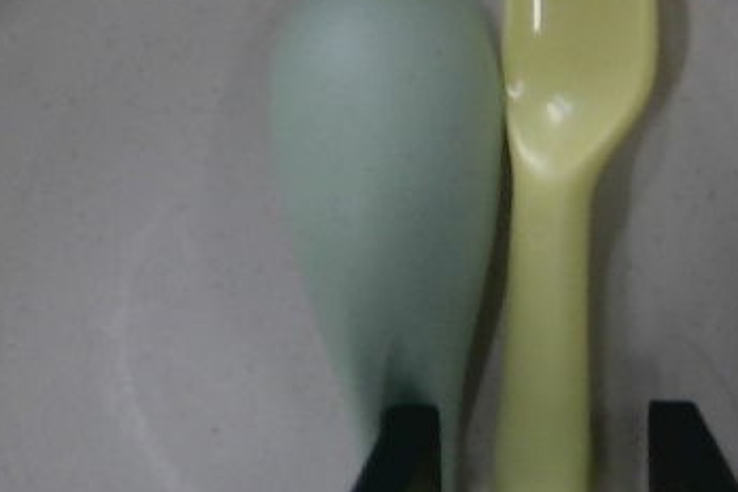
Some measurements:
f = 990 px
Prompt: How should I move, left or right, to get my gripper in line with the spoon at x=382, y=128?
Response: left

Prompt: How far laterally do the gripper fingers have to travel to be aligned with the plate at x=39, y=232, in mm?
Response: 82 to the left

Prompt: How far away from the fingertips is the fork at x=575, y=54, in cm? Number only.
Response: 6.7

